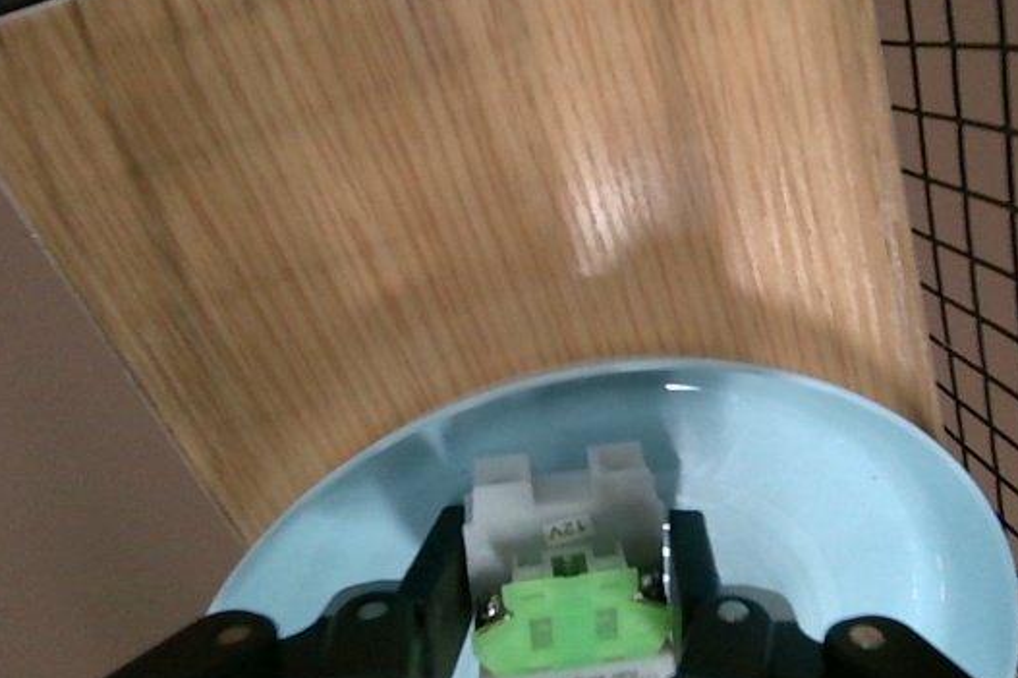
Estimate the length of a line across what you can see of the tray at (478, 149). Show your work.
Real size ~ 15.5 cm
Edge pixels: (45, 246), (890, 109)
Apparent size = sqrt((890 - 45)**2 + (246 - 109)**2) = 856 px
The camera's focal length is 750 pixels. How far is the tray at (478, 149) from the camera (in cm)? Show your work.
Distance from the camera = focal length * real size / apparent size = 750 * 15.5 / 856 = 13.6 cm
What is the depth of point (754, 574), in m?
0.170
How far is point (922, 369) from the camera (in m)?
0.166
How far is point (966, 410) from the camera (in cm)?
36.9
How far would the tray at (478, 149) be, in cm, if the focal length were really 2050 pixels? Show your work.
Distance from the camera = focal length * real size / apparent size = 2050 * 15.5 / 856 = 37.1 cm
